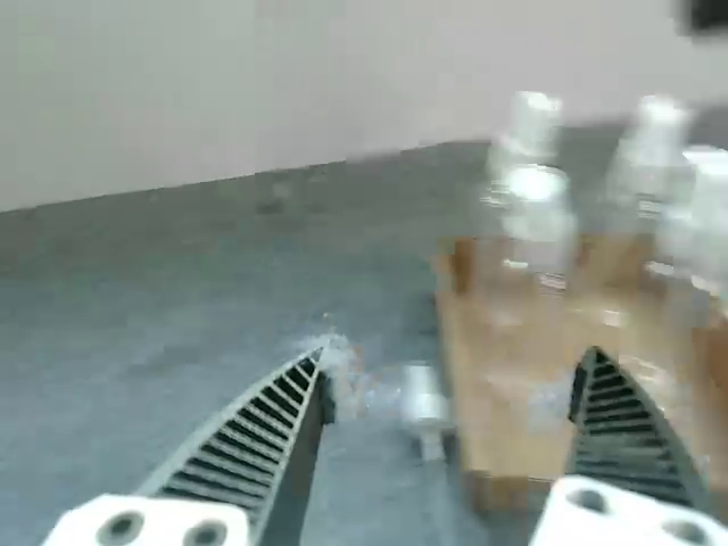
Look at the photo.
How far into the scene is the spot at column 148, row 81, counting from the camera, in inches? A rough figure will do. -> 16 inches
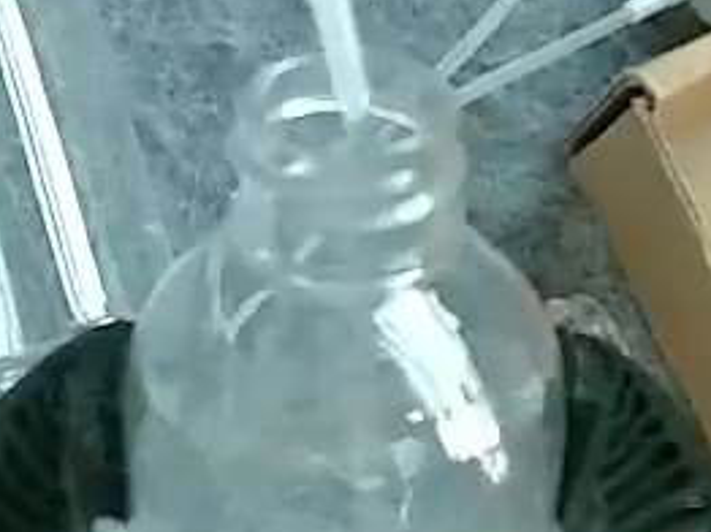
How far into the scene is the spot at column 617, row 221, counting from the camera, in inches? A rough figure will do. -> 8 inches
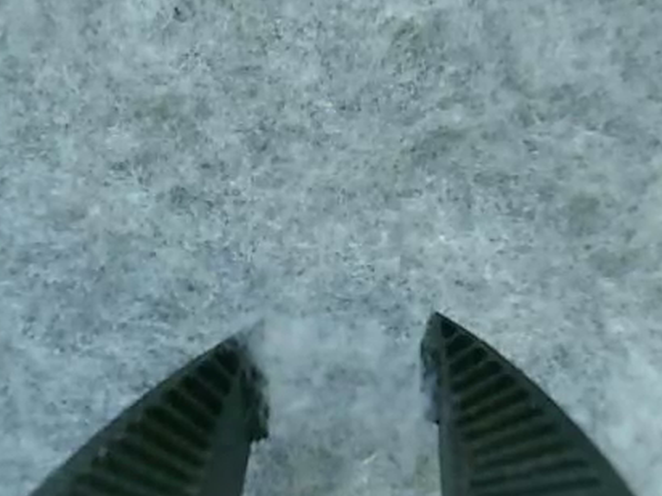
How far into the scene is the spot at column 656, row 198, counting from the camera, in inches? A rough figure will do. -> 5 inches
